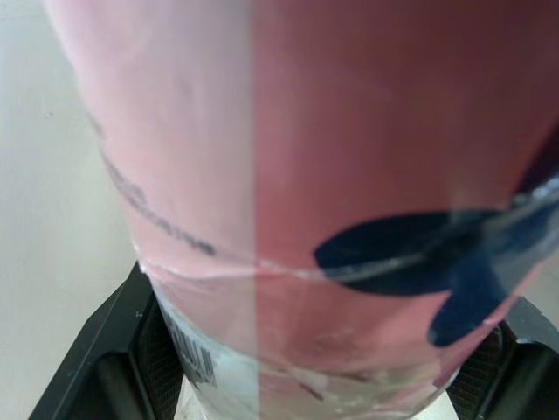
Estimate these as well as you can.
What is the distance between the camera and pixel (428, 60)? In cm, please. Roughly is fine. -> Estimated at 5 centimetres.
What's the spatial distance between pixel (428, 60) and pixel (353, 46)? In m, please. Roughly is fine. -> Just about 0.01 metres.
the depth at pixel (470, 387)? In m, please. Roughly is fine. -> Around 0.07 metres.
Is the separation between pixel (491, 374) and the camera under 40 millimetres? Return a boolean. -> false
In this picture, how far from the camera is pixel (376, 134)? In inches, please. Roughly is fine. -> I'd say 2 inches.
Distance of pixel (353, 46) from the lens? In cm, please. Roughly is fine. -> Depth: 5 centimetres.
